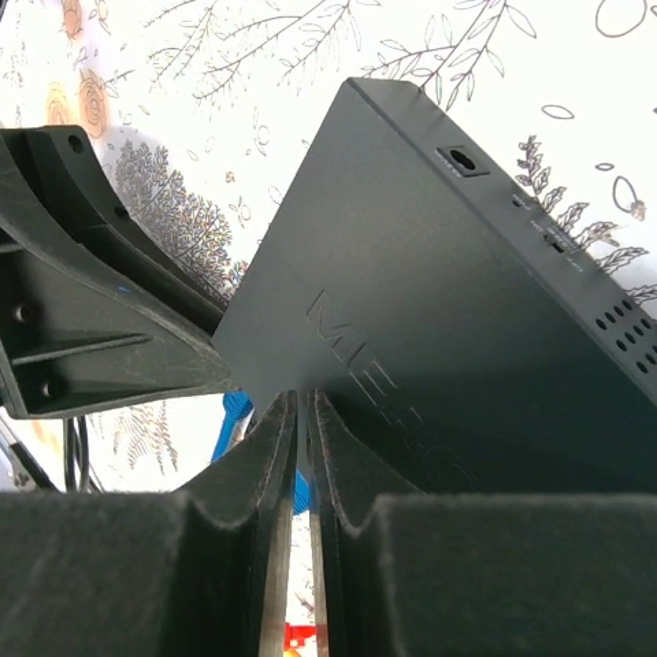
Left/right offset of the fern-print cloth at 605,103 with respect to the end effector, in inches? right: 2.4 in
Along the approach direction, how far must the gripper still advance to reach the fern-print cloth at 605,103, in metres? 0.021 m
